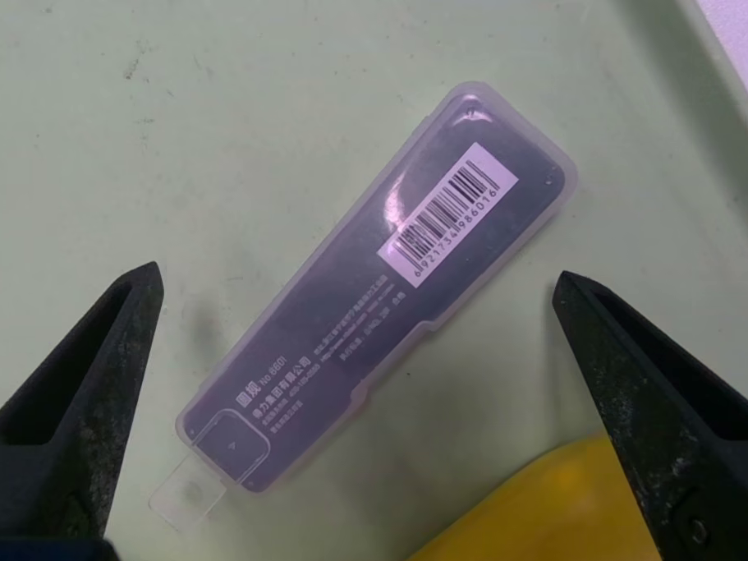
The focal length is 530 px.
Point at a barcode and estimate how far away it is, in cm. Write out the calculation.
Location: (475, 183)
Edges: (396, 271), (496, 160)
Apparent size = √((496 − 396)² + (271 − 160)²) = 149 px
Physical size ≈ 3.4 cm
Distance = focal length × physical size / apparent size = 530 × 3.4 / 149 = 12.1 cm
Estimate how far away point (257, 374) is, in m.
0.146
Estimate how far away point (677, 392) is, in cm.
8.3
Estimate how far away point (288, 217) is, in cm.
14.7
